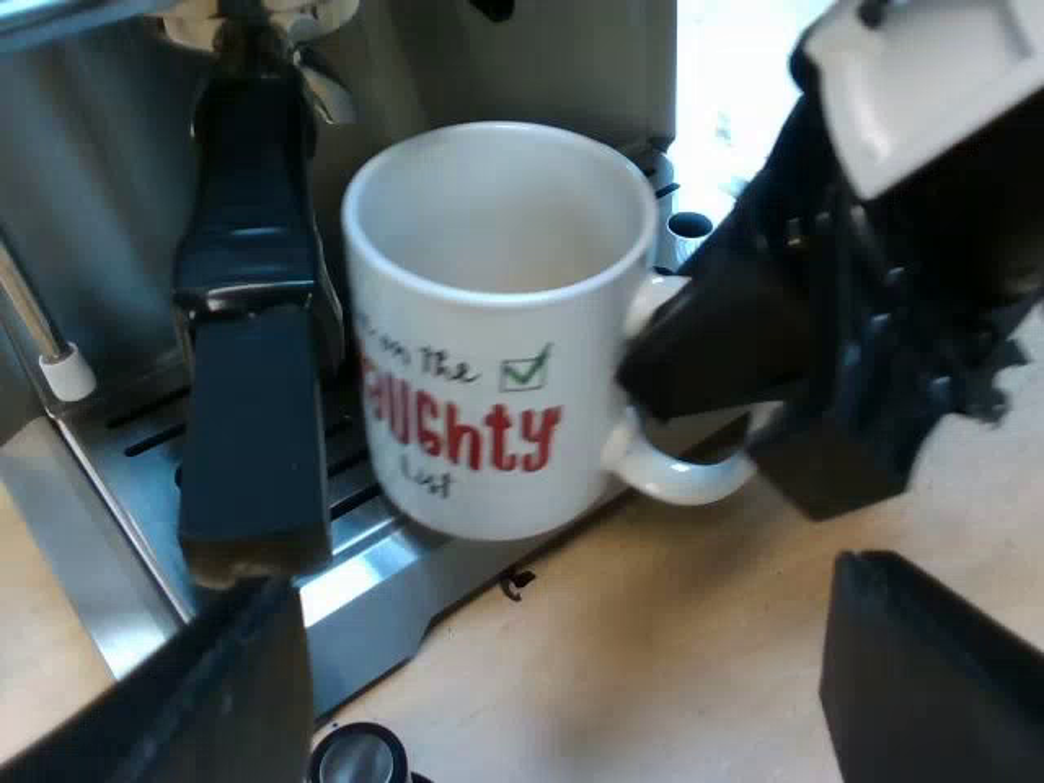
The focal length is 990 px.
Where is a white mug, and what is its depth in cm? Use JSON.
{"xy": [501, 237], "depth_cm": 30.2}
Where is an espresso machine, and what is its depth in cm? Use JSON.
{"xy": [154, 163], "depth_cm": 30.3}
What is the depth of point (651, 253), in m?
0.25
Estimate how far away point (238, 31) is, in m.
0.22
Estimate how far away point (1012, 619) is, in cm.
35.5
